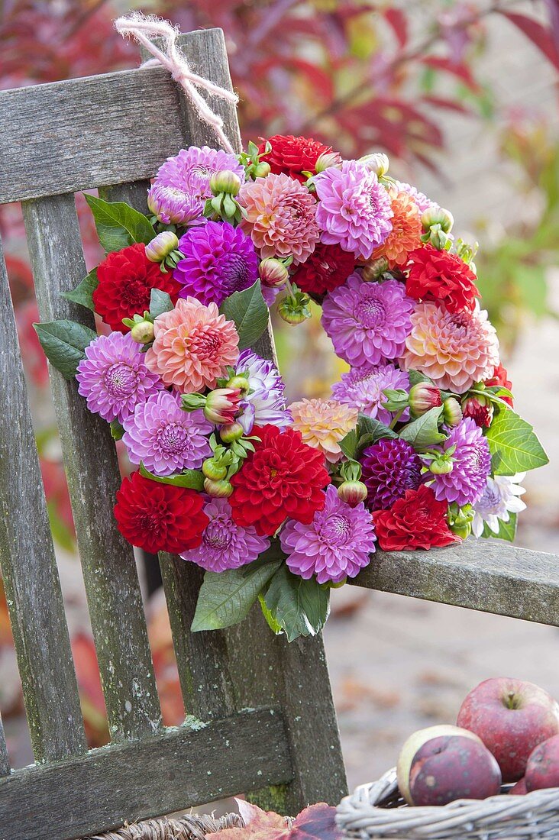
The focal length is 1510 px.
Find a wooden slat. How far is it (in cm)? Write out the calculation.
Position in the image: (95, 489)
Opposite edges: (44, 199), (137, 737)
Size in pixels = sqrt((137 - 44)^2 + (737 - 199)^2) = 546 px
Physical size ≈ 48.0 cm
Distance from the camera = focal length * physical size / size in pixels = 1510 * 48.0 / 546 = 132.7 cm
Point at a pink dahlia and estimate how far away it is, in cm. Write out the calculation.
Position in the image: (450, 346)
Opposite edges: (409, 333), (498, 361)
Size in pixels = sqrt((498 - 409)^2 + (361 - 333)^2) = 93 px
Physical size ≈ 8.0 cm
Distance from the camera = focal length * physical size / size in pixels = 1510 * 8.0 / 93 = 129.9 cm
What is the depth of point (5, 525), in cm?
130.0
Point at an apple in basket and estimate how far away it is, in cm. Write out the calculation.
Position in the image: (447, 767)
Opposite edges: (398, 765), (499, 769)
Size in pixels = sqrt((499 - 398)^2 + (769 - 765)^2) = 101 px
Physical size ≈ 7.1 cm
Distance from the camera = focal length * physical size / size in pixels = 1510 * 7.1 / 101 = 106.1 cm
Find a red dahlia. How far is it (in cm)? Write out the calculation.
Position in the image: (278, 481)
Opposite edges: (253, 525), (302, 438)
Size in pixels = sqrt((302 - 253)^2 + (525 - 438)^2) = 100 px
Physical size ≈ 8.1 cm
Distance from the camera = focal length * physical size / size in pixels = 1510 * 8.1 / 100 = 122.3 cm
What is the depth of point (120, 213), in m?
1.291
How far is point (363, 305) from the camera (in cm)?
131.8
